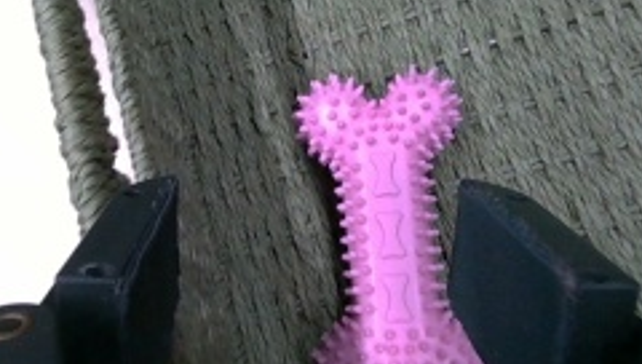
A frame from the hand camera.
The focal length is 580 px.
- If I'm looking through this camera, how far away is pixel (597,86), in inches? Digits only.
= 9.1
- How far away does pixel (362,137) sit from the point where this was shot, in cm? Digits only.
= 20.1
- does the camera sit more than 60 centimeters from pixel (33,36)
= No
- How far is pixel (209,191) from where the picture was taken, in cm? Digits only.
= 23.0
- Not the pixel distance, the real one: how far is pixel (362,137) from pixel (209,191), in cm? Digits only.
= 6.7
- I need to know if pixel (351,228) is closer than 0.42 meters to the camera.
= Yes
